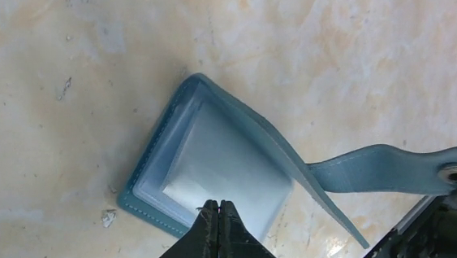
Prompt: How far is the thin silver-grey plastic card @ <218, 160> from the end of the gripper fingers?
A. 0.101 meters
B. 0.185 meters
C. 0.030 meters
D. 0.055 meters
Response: D

